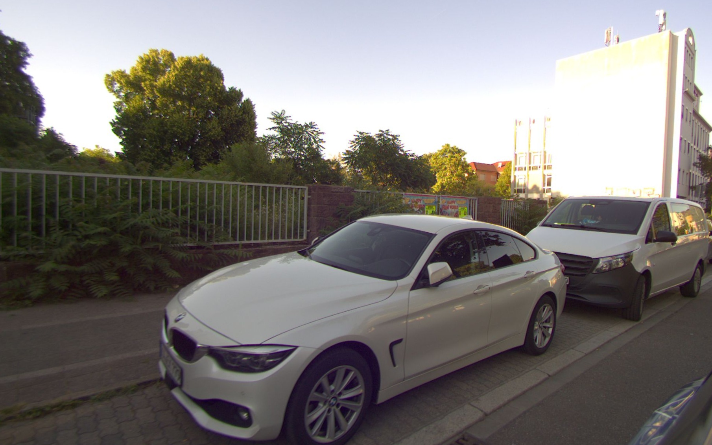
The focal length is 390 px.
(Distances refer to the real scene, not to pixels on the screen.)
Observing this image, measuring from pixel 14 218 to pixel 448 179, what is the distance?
7009 cm

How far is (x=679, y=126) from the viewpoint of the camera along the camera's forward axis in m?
44.5

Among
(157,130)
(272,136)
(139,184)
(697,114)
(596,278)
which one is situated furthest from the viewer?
(697,114)

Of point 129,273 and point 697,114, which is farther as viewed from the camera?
point 697,114

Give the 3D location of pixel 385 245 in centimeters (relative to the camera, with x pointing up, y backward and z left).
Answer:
(-27, -477, -36)

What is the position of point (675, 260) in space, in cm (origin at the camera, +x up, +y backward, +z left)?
(-61, -654, -532)

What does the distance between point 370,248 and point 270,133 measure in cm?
1851

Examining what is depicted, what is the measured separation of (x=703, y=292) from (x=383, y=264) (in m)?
7.62

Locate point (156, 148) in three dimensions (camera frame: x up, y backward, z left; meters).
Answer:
(7.94, -43.12, 22.11)

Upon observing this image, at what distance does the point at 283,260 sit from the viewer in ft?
11.2

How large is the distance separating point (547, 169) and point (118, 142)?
60412mm

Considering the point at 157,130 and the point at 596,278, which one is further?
the point at 157,130

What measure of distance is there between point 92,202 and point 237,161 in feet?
25.5

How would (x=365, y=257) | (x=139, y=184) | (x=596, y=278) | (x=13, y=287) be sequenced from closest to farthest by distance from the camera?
(x=365, y=257), (x=13, y=287), (x=596, y=278), (x=139, y=184)

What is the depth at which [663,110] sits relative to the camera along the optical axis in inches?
1747

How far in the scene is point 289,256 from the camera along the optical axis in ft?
11.7

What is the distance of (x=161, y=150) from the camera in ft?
162

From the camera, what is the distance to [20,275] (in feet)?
16.3

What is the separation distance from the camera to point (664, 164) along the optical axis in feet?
146

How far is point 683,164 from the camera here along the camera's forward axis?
4479cm

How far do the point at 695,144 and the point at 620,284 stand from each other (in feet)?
194

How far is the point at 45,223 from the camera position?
17.6ft
